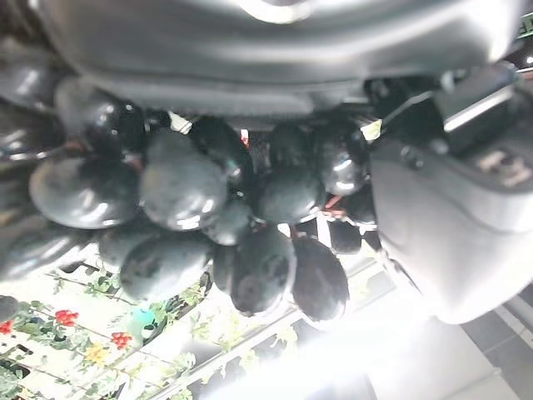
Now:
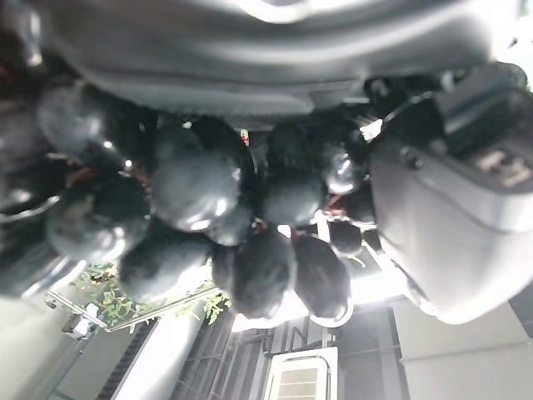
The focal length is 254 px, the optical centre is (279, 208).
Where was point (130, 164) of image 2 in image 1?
moved
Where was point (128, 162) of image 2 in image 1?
moved
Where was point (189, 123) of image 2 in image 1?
moved
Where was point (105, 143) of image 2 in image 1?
moved
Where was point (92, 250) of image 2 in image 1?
moved
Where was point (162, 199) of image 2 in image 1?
moved
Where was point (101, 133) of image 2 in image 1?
moved
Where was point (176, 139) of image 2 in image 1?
moved
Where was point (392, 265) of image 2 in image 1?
on the gripper
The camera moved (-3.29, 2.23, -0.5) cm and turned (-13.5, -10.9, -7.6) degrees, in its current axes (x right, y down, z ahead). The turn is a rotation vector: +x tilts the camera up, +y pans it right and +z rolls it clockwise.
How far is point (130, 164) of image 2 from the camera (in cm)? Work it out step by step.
In image 1: it moved, so can't triangulate
Estimated depth ≈ 7.3 cm
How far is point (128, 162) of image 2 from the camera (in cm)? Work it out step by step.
In image 1: it moved, so can't triangulate
Estimated depth ≈ 7.3 cm
